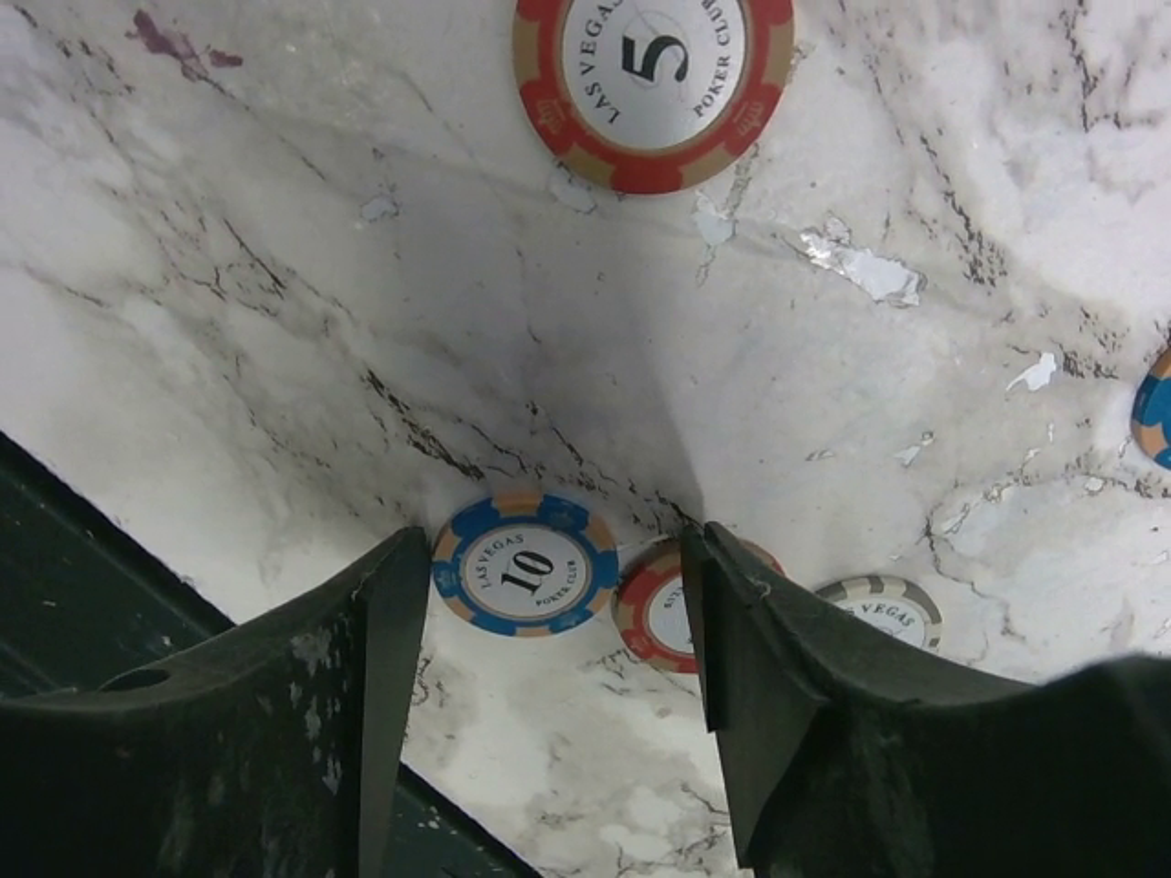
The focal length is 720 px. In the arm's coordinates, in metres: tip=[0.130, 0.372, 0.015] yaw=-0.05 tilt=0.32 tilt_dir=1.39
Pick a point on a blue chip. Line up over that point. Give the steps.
Blue chip: at (522, 562)
Spot straight below the gripper: (562, 532)
Gap right in the image ≈ -0.009 m
Gap up in the image ≈ -0.007 m
Image right, in the arm's axes = (cos(yaw), sin(yaw)) = (cos(-0.05), sin(-0.05)) = (0.999, -0.050)
Image up, in the arm's axes = (-sin(yaw), cos(yaw)) = (0.050, 0.999)
Move = gap right * image right + gap up * image up = -0.009 * (0.999, -0.050) + (-0.007) * (0.050, 0.999) = (-0.009, -0.007) m
Target = tip + move = (0.130, 0.372) + (-0.009, -0.007) = (0.121, 0.365) m
Length of the move = sqrt((-0.009)^2 + (-0.007)^2) = 0.011 m
Lined up before the move (within 0.02 m)? 0.011 < 0.02, so yes
